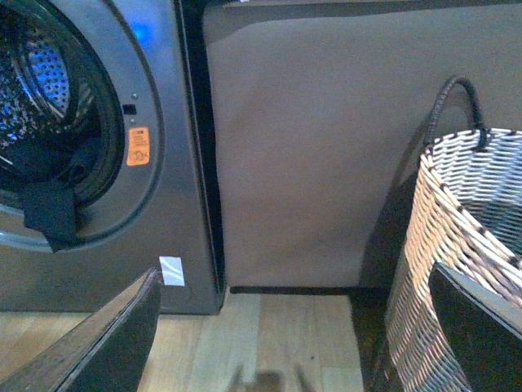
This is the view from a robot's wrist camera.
the basket at (465, 226) forward offset from the gripper tips along the approach axis (millimeters): 136
fingertips to the washing machine at (103, 75) (millimeters): 435
lateral correction for the basket at (465, 226): right
